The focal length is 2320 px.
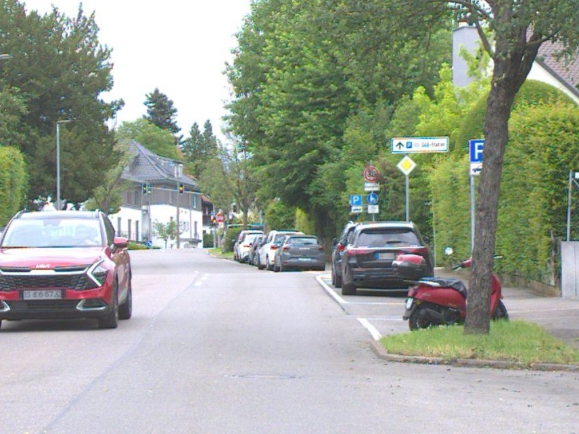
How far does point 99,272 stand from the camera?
104 feet

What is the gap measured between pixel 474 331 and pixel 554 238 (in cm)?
1470

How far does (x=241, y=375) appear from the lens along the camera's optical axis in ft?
76.4

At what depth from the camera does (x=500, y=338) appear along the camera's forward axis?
1075 inches

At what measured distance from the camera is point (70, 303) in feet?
104

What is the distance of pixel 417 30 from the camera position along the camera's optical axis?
29520 mm

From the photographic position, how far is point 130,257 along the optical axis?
32402 millimetres

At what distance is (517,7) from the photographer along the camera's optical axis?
28.0 meters

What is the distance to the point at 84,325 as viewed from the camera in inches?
1279

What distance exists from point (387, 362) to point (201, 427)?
30.2 ft

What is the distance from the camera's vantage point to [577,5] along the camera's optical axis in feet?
85.6

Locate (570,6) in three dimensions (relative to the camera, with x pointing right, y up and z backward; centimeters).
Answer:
(321, 239, -2653)

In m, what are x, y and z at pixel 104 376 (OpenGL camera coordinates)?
(-1.83, -1.56, -22.89)

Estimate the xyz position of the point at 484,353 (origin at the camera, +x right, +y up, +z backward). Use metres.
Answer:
(2.17, -1.50, -25.70)
